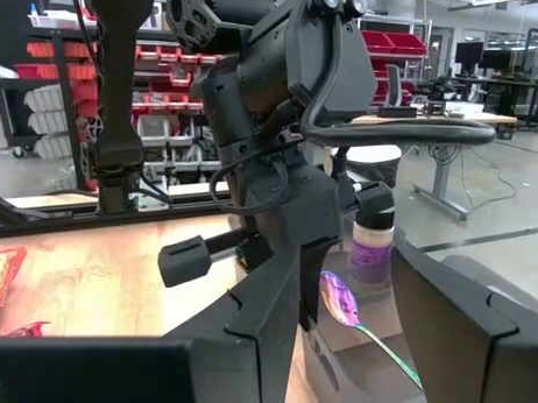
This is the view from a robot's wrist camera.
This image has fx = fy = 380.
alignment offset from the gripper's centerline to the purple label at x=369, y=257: right: 0.059 m, then down: 0.164 m
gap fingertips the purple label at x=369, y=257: 0.332 m
